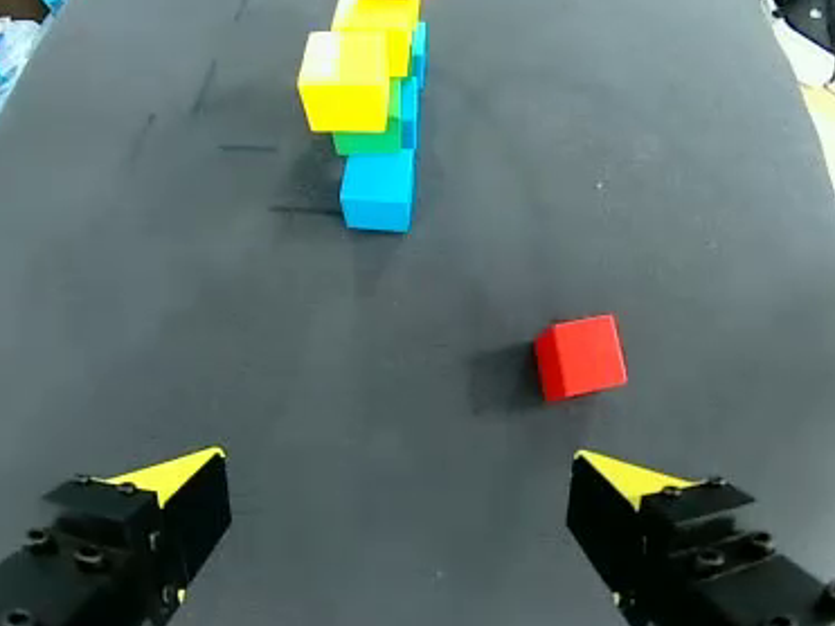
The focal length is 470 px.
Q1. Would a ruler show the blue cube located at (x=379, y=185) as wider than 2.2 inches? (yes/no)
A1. no

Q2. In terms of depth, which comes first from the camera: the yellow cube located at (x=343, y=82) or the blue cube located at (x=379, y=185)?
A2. the yellow cube

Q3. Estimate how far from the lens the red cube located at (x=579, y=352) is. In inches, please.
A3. 7.3 inches

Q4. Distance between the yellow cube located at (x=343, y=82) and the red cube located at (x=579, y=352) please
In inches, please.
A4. 5.5 inches

